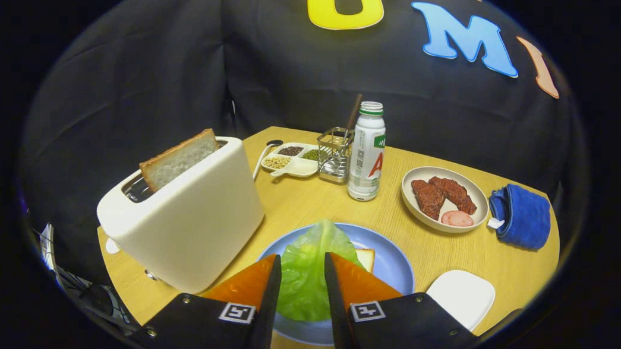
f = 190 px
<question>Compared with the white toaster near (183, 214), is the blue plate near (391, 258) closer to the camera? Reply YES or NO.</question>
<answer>NO.</answer>
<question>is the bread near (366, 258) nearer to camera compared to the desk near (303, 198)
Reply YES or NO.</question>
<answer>YES.</answer>
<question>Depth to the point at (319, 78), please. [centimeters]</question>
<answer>About 63.4 cm.</answer>
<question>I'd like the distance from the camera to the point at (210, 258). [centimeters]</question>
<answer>About 20.0 cm.</answer>
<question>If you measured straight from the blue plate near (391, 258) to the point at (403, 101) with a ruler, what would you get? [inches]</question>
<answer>About 21.1 in.</answer>
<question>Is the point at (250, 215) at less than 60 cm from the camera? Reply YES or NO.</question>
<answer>YES.</answer>
